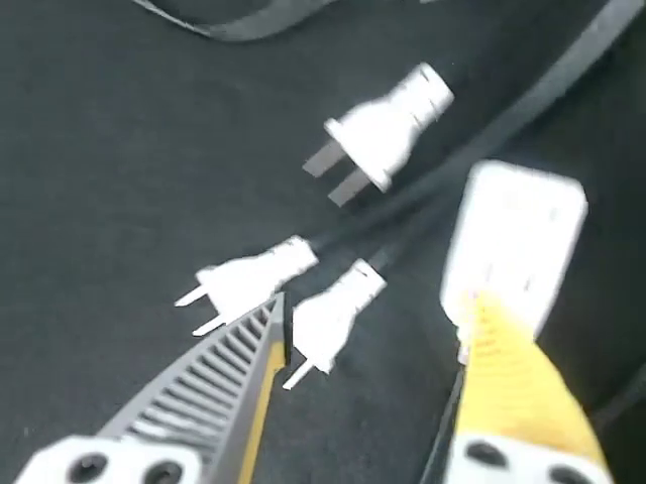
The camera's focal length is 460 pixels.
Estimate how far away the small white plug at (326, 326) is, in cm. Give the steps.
Actual size ≈ 2.0 cm
Edges: (297, 307), (346, 339)
Size in the image = √((346 - 297)² + (339 - 307)²) = 59 px
Distance from the camera = focal length · actual size / size in the image = 460 · 2.0 / 59 = 15.6 cm
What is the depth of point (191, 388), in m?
0.093
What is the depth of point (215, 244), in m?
0.169
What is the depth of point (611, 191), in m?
0.145
